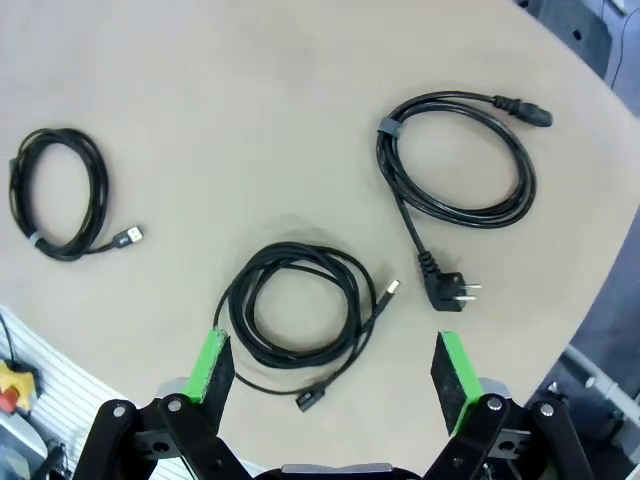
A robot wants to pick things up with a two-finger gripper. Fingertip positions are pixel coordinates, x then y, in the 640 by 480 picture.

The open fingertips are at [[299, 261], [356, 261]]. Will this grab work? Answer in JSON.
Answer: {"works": false, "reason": "finger_hits_object"}

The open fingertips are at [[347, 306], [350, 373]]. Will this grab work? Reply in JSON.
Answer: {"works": false, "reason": "finger_hits_object"}

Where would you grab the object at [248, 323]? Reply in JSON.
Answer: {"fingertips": [[328, 321], [381, 329]]}

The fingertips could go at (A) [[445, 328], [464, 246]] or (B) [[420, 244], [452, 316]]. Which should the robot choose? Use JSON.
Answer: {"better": "A", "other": "slips"}

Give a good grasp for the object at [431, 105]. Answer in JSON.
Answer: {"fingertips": [[451, 236], [460, 195]]}

